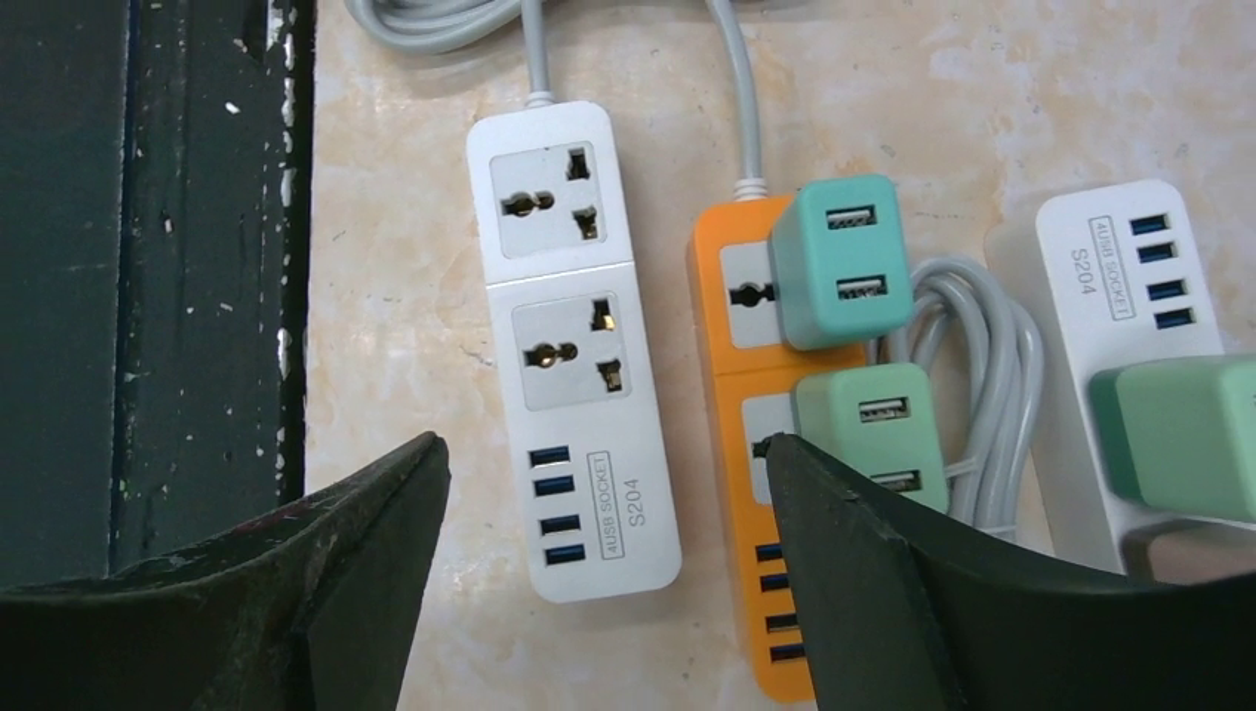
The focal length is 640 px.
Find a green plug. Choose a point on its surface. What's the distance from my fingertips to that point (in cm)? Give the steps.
Where the fingertips would meet: at (611, 448), depth ≈ 14.9 cm
Green plug: at (1178, 430), depth ≈ 16.6 cm
Forward = object depth − fingertip depth = 16.6 − 14.9 = 1.7 cm
Right of the fingertips ≈ 14.8 cm
Down from the fingertips ≈ -0.2 cm
Straight-line distance = √(forward² + right² + down²) = √(1.7² + 14.8² + (-0.2)²) = 14.9 cm
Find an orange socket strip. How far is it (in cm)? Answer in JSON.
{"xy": [748, 317], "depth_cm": 20.4}
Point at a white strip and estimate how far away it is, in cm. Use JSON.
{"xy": [570, 341], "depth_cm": 20.4}
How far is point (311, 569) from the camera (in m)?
0.084
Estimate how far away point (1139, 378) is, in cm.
17.8
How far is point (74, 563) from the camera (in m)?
0.229
